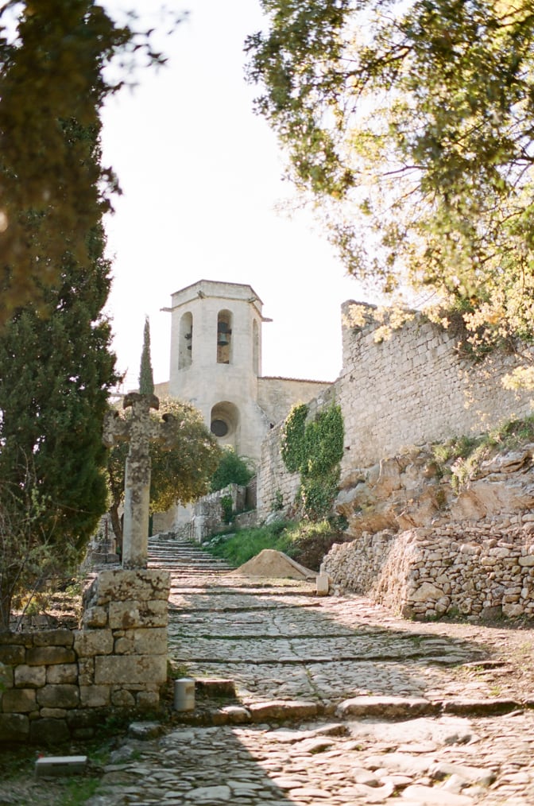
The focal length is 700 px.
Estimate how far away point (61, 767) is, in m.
4.684
